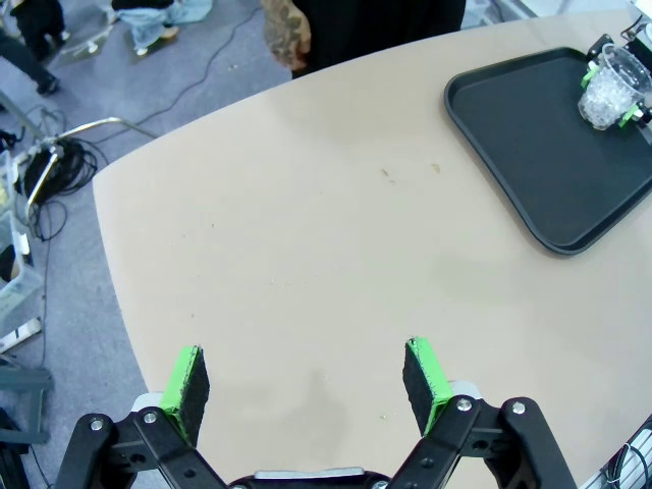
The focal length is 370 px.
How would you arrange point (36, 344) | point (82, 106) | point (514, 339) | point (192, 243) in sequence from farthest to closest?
point (82, 106) > point (36, 344) > point (192, 243) > point (514, 339)

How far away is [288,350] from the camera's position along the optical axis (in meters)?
0.34

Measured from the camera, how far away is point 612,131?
0.40 metres

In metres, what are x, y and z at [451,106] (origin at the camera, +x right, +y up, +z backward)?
(0.163, 0.178, -0.407)

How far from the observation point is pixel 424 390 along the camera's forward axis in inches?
4.39

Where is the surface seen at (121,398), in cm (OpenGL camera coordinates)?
(-68.6, -51.0, -109.4)

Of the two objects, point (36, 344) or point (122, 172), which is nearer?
point (122, 172)

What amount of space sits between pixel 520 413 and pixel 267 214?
33.2cm

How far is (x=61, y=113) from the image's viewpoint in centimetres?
158.4

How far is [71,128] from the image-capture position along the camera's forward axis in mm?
1542

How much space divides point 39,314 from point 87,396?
41.7cm

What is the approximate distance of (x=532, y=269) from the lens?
1.160ft

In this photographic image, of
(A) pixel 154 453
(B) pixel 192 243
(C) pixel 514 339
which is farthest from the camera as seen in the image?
(B) pixel 192 243

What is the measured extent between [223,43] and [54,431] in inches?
76.48

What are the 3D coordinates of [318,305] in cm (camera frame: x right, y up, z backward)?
(0.0, -5.1, -35.7)

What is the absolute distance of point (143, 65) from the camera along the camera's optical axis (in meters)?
1.64

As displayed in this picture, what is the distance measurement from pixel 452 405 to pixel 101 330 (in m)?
1.38

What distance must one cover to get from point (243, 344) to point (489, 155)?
34.3 centimetres

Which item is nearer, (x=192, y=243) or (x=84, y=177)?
(x=192, y=243)

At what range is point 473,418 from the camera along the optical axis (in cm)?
8.8

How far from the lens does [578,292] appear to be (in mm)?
341

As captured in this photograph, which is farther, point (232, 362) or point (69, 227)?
point (69, 227)

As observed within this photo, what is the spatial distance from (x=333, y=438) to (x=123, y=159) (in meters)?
0.41
